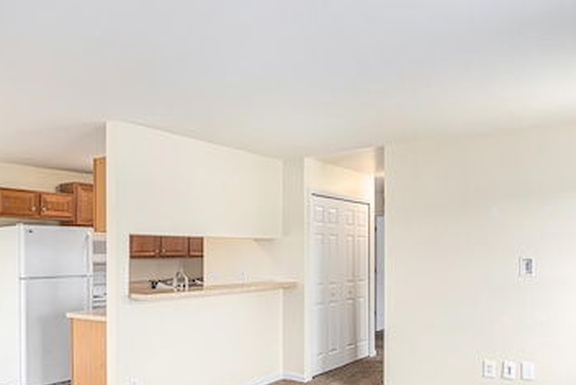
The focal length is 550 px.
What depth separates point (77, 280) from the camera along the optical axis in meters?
5.67

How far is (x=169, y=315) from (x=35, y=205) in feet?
7.52

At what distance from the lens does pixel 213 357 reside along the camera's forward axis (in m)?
4.92

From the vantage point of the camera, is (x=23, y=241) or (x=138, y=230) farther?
(x=23, y=241)

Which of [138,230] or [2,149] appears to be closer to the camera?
[138,230]

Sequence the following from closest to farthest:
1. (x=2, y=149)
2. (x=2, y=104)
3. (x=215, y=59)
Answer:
(x=215, y=59) → (x=2, y=104) → (x=2, y=149)

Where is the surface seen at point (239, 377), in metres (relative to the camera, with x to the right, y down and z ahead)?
(-0.48, 1.82, 5.20)

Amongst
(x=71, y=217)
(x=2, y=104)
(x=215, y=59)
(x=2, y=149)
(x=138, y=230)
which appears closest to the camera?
(x=215, y=59)

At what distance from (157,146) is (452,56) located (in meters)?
2.50

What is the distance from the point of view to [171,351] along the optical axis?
4486 millimetres

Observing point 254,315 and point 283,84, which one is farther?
point 254,315

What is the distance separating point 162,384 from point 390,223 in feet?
8.14

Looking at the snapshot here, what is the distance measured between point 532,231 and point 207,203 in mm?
2751

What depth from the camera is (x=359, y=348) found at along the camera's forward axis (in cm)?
671

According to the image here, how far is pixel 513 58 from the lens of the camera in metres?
2.95

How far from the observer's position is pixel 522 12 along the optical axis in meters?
2.42

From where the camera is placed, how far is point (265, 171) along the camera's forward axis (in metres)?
5.78

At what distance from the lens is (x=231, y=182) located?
528cm

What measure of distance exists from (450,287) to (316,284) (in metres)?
1.63

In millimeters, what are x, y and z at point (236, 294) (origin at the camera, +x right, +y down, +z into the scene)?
(-504, 989, 5204)

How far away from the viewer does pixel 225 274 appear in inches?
239

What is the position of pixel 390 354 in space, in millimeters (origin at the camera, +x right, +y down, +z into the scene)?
(943, 1507, 4987)

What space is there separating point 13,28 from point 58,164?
12.4ft
